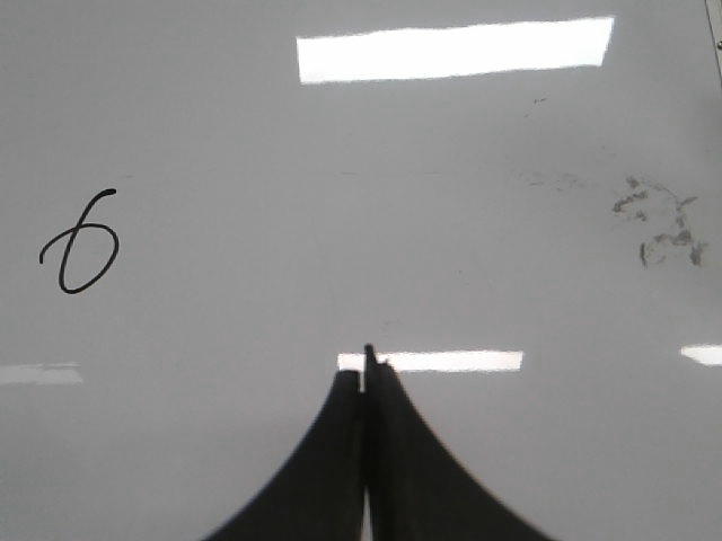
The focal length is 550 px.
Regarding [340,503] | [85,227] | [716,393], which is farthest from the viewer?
[85,227]

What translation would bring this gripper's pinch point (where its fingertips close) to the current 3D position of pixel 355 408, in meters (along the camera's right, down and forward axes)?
(-0.003, -0.006, -0.023)

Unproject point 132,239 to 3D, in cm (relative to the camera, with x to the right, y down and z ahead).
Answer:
(-14.4, -1.2, 35.8)

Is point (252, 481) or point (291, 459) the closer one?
point (291, 459)

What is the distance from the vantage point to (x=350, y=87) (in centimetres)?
37.5

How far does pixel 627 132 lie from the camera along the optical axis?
1.175ft

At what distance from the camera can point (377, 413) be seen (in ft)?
0.30

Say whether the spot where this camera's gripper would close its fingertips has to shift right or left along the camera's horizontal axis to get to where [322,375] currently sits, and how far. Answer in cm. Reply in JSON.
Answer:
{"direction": "left", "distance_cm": 2.4}

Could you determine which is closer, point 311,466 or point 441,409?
point 311,466

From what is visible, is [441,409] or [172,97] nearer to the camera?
[441,409]

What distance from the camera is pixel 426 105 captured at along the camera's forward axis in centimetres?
36.9

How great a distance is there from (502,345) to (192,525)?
0.675 ft

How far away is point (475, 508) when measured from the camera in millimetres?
67

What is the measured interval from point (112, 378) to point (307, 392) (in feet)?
0.39

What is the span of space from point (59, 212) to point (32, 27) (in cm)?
14.3

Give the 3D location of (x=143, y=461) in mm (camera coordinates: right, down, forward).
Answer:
(-124, 119, 326)

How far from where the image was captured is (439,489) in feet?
0.23

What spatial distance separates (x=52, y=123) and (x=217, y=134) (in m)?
0.11

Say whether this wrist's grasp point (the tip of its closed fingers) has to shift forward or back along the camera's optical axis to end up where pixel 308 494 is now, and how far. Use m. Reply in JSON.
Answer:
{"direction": "back", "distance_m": 0.046}

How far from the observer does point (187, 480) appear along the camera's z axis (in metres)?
0.32

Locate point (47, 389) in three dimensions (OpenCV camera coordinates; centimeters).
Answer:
(-18.7, 7.9, 33.8)

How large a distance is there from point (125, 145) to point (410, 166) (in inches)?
7.47

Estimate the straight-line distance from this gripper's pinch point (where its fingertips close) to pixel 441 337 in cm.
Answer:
22.4

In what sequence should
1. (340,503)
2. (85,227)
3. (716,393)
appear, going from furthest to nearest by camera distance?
(85,227) > (716,393) > (340,503)

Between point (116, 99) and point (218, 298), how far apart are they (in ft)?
0.52

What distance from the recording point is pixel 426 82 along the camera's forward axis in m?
0.37

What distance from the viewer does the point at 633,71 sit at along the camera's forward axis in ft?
1.20
